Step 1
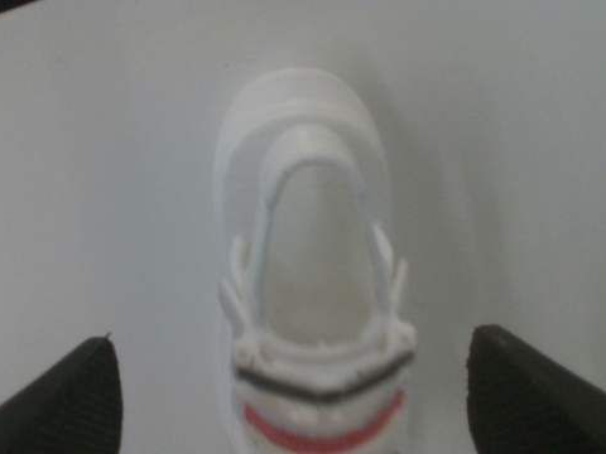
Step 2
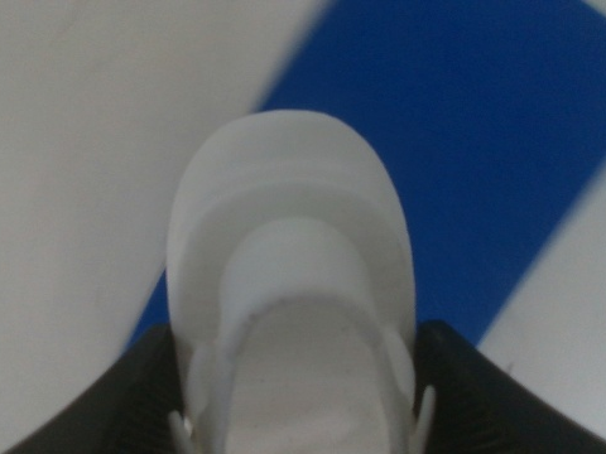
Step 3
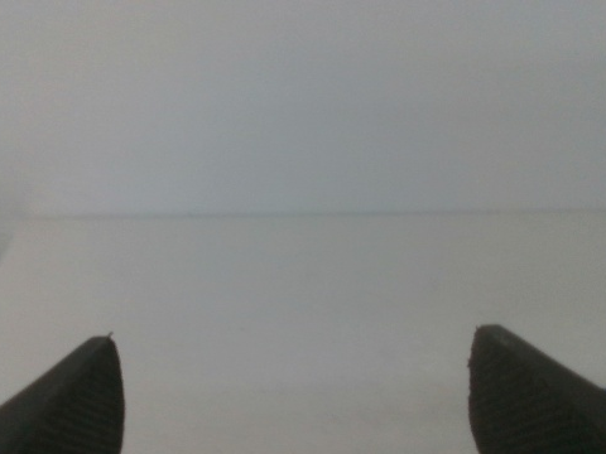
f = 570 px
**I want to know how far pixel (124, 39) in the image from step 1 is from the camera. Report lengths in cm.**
Approximately 15.9 centimetres.

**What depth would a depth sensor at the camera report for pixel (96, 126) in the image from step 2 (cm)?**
That's 17.5 centimetres.

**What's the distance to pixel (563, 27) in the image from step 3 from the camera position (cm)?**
Around 58.2 centimetres.

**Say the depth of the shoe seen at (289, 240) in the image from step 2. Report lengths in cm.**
Its depth is about 15.9 centimetres.

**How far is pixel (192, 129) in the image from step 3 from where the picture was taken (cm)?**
Its depth is about 58.1 centimetres.

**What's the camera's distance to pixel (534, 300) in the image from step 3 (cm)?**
52.3 centimetres, roughly.

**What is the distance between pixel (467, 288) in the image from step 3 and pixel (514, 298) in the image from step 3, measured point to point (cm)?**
They're about 4.1 centimetres apart.

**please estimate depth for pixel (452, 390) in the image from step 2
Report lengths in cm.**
Depth: 9.6 centimetres.

